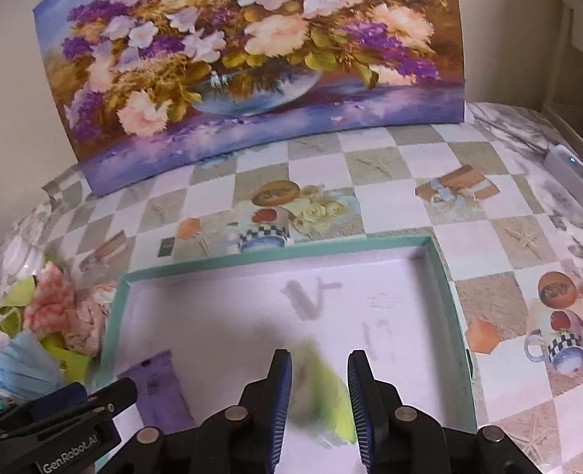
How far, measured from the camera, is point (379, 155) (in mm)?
329

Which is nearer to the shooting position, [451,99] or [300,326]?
[300,326]

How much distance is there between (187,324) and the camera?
0.805 feet

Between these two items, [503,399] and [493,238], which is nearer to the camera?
[503,399]

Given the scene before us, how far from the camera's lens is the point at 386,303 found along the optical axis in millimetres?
220

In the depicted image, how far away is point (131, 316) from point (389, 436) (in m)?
0.276

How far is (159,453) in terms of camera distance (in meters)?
0.055

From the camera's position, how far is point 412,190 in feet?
0.941

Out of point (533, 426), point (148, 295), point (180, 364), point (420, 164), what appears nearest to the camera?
point (533, 426)

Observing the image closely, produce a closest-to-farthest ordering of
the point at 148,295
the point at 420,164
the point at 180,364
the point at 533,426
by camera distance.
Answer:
the point at 533,426, the point at 180,364, the point at 148,295, the point at 420,164

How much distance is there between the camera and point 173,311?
25.6 cm

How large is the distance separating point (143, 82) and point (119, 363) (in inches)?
13.69

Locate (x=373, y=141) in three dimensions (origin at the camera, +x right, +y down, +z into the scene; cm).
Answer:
(10.0, -12.3, 34.7)

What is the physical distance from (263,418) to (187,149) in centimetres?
39.0

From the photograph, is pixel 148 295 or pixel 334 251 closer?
pixel 334 251

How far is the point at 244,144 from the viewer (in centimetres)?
38.7

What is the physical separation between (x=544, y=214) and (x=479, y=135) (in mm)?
147

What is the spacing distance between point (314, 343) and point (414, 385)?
0.082 m

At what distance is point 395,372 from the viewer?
0.186 metres

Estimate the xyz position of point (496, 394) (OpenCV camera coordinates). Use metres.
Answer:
(0.154, 0.113, 0.156)

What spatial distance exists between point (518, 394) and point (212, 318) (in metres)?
0.267

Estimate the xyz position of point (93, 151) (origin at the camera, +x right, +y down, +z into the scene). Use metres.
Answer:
(-0.316, -0.148, 0.377)

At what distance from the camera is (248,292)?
25.2 cm
